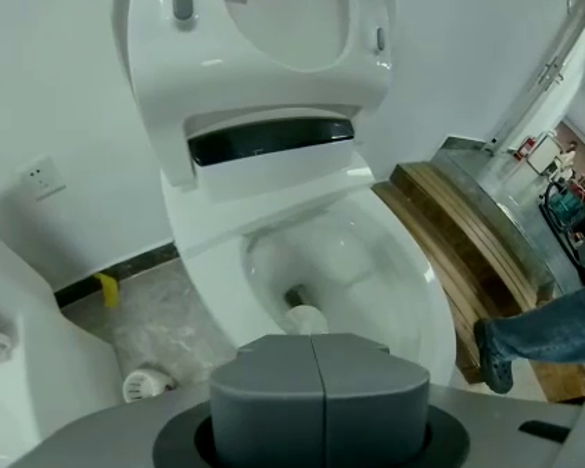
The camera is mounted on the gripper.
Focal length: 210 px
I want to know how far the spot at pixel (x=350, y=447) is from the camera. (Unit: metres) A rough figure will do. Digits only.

0.04

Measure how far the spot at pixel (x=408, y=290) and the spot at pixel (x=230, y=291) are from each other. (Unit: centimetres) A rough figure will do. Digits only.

32

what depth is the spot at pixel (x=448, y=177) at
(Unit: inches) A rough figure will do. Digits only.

41

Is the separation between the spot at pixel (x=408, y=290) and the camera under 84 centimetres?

Yes.

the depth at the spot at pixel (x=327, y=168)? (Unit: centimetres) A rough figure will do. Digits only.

39

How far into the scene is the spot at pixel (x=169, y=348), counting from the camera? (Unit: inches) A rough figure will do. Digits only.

21

